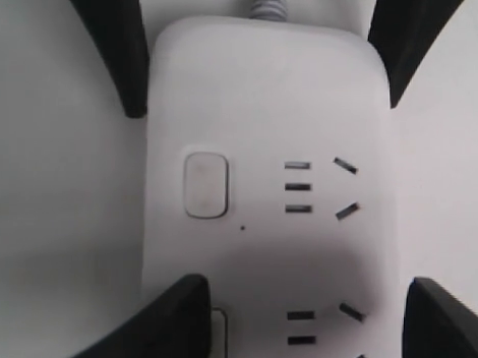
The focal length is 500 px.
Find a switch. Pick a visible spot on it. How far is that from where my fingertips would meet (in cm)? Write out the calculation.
Where the fingertips would meet: at (307, 340), depth ≈ 12.0 cm
Switch: at (205, 169), depth ≈ 13.4 cm
Forward = object depth - fingertip depth = 13.4 - 12.0 = 1.4 cm
Right of the fingertips ≈ -2.7 cm
Down from the fingertips ≈ -4.2 cm
Straight-line distance = √(forward² + right² + down²) = √(1.4² + (-2.7)² + (-4.2)²) = 5.2 cm
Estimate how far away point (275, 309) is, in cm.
13.1
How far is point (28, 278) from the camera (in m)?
0.145
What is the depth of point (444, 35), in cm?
19.2
